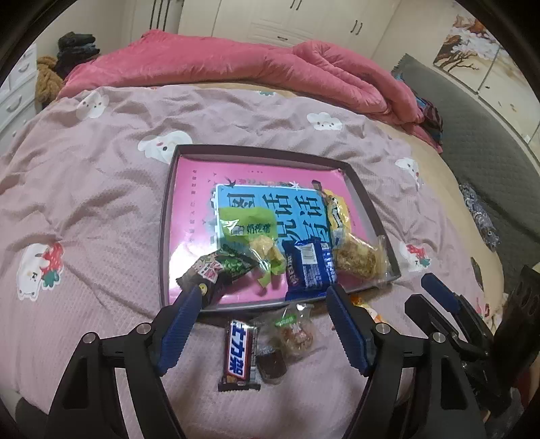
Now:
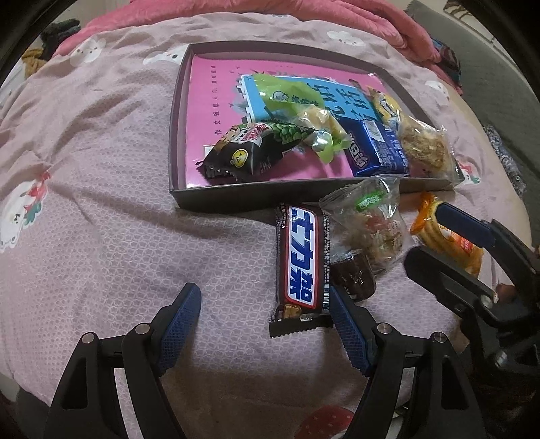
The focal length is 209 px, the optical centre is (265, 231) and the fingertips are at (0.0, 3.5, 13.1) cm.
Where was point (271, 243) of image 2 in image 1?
[221, 339]
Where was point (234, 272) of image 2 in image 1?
[197, 353]
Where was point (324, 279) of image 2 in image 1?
[250, 363]
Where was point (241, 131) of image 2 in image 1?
[205, 264]
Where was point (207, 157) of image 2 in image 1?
[183, 277]
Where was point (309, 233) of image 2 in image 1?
[243, 337]
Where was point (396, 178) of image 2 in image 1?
[309, 304]
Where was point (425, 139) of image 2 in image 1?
[357, 255]
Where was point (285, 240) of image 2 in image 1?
[228, 339]
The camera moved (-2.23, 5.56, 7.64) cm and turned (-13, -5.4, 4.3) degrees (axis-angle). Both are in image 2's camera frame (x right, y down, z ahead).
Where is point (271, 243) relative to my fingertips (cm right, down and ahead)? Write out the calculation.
Match in image 1: (221, 339)
Lens distortion: too large to triangulate
Estimated depth ≈ 12.5 cm
Right of the camera = (x - centre x) * depth / focal length = (271 - 265) * 12.5 / 209 = 0.4 cm
Down from the camera = (y - centre y) * depth / focal length = (243 - 231) * 12.5 / 209 = 0.7 cm
Offset = (right, down, depth) - fingertips = (0.4, 0.7, 12.5) - (0.0, 3.5, 13.1) = (0.4, -2.8, -0.6) cm
Between the fingers? no
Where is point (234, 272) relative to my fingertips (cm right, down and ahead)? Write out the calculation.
Match in image 1: (197, 353)
Lens distortion: too large to triangulate
Estimated depth ≈ 11.8 cm
Right of the camera = (x - centre x) * depth / focal length = (234 - 265) * 11.8 / 209 = -1.8 cm
Down from the camera = (y - centre y) * depth / focal length = (272 - 231) * 11.8 / 209 = 2.3 cm
Offset = (right, down, depth) - fingertips = (-1.8, 2.3, 11.8) - (0.0, 3.5, 13.1) = (-1.8, -1.2, -1.3) cm
Between the fingers? maybe
